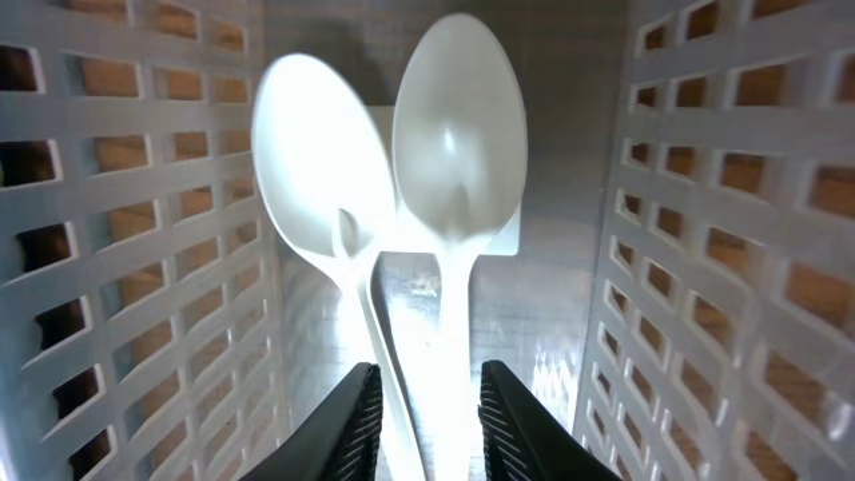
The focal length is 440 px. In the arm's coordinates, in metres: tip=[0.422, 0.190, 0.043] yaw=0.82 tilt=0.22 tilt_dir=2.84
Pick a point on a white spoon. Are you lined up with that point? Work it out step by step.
White spoon: at (318, 152)
Spot straight below the gripper: (439, 307)
Error right in the picture ≈ -0.033 m
Error up in the picture ≈ 0.051 m
Picture right, in the arm's axes = (cos(yaw), sin(yaw)) = (cos(0.82), sin(0.82)) = (0.682, 0.731)
Picture up, in the arm's axes = (-sin(yaw), cos(yaw)) = (-0.731, 0.682)
Move = error right * picture right + error up * picture up = -0.033 * (0.682, 0.731) + 0.051 * (-0.731, 0.682) = (-0.060, 0.011) m
Target = tip + move = (0.422, 0.190) + (-0.060, 0.011) = (0.362, 0.201) m
Distance to move = sqrt((-0.060)^2 + 0.011^2) = 0.061 m
Lined up (within 0.02 m)? 0.061 >= 0.02, so no
